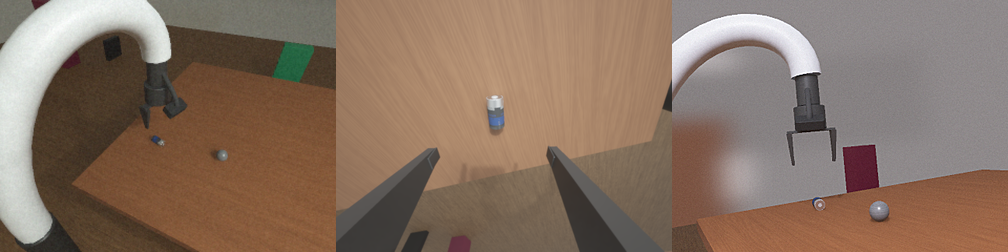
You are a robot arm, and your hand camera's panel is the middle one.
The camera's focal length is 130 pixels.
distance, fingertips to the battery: 3.5 inches
